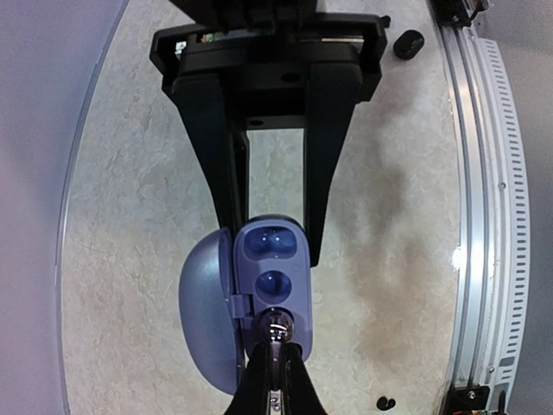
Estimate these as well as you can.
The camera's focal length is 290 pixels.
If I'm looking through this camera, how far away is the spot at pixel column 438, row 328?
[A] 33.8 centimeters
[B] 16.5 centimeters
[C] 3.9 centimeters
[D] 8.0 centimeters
A
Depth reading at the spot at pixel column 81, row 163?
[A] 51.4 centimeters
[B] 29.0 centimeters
A
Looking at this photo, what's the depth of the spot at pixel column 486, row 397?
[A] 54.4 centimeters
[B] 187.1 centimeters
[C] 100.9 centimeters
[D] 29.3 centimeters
D
